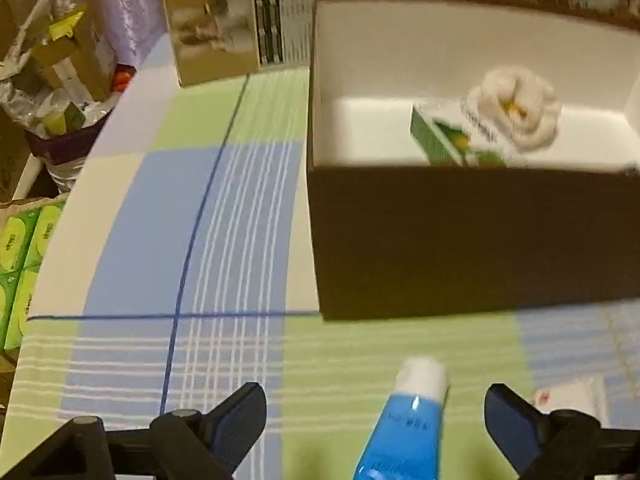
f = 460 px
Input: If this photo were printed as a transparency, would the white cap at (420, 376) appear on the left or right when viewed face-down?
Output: left
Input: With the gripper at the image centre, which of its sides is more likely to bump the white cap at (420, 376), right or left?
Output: right
